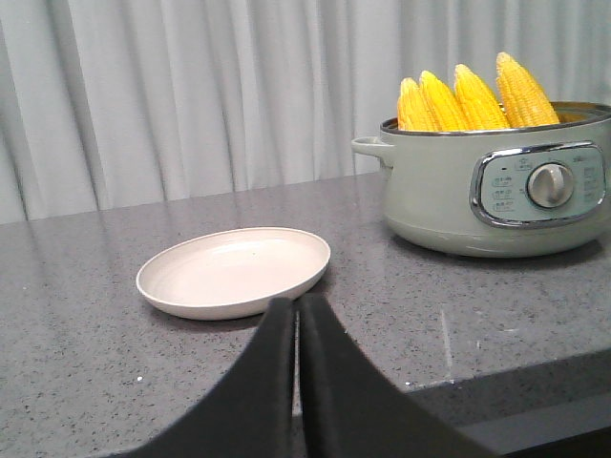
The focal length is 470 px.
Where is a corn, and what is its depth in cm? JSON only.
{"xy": [474, 94], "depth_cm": 60.1}
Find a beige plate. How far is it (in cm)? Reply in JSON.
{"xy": [235, 269], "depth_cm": 52.1}
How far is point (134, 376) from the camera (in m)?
0.361
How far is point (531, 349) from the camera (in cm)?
34.0
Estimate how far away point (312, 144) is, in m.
0.928
